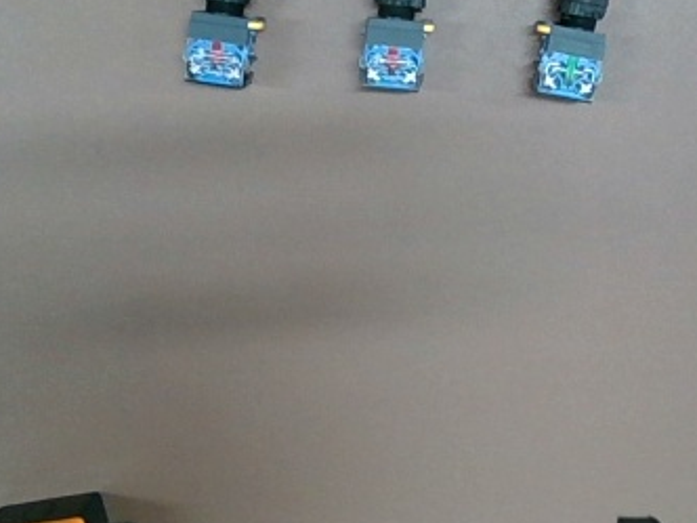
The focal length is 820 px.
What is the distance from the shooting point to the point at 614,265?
0.500m

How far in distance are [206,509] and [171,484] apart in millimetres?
30

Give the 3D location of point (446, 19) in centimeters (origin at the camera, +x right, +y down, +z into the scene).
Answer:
(5.8, -14.2, 47.0)

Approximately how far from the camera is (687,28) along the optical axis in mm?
460

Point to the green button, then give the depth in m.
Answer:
(225, 7), 0.456 m

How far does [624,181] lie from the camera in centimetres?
48.6

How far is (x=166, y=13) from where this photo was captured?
48.2 cm

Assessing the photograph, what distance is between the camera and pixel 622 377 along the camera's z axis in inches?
20.42

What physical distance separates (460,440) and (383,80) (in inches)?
9.51

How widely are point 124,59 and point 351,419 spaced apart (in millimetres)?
264

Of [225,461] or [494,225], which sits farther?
[225,461]

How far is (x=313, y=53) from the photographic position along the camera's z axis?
0.481 metres

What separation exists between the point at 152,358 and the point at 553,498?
0.926 feet

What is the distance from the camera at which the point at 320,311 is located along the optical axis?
522 mm

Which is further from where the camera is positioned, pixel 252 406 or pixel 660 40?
pixel 252 406

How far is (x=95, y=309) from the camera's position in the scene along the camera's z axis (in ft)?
1.745

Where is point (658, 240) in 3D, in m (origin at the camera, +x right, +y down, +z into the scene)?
(0.195, -0.013, 0.494)

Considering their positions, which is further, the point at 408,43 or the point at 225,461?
the point at 225,461
